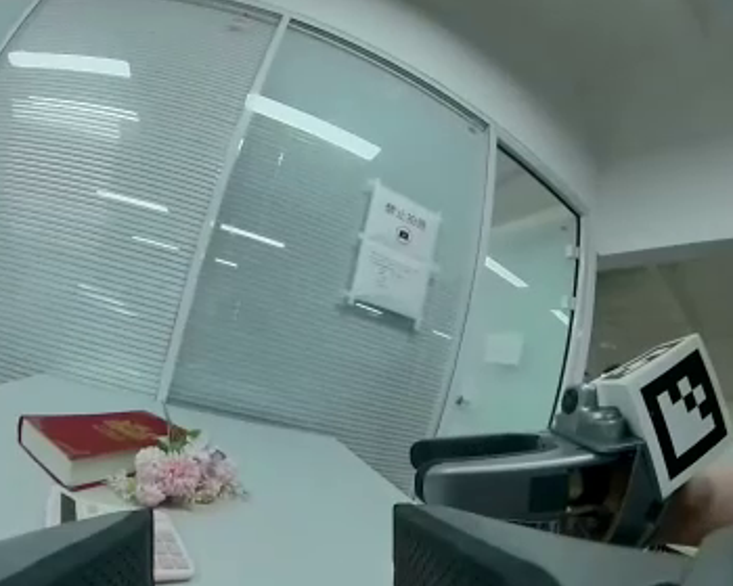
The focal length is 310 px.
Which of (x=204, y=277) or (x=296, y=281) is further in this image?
(x=296, y=281)

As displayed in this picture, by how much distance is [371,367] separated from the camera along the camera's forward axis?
1.192 meters

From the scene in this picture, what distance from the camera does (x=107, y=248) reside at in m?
0.791

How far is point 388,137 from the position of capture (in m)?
1.361

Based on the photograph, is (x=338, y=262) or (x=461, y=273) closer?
(x=338, y=262)

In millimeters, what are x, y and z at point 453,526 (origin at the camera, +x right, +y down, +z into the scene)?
(24, 54, 65)

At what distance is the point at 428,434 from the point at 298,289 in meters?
0.827

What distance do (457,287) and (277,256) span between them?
0.798 meters

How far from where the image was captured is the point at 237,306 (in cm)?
97.6

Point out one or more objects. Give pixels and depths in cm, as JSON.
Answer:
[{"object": "flowers", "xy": [174, 478], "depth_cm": 30.4}, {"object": "calculator", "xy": [166, 549], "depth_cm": 21.7}, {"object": "book", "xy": [97, 440], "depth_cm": 31.5}]

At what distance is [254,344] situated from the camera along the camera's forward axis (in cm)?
98.8

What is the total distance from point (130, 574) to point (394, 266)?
1.260 meters

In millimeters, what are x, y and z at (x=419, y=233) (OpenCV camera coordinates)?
(220, -245, 1361)

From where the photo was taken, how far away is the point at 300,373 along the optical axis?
41.49 inches

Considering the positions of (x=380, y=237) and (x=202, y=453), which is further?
(x=380, y=237)

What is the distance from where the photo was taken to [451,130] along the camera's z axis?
5.106 feet

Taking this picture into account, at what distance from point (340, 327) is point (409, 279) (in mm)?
356

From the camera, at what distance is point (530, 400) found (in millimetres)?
1776
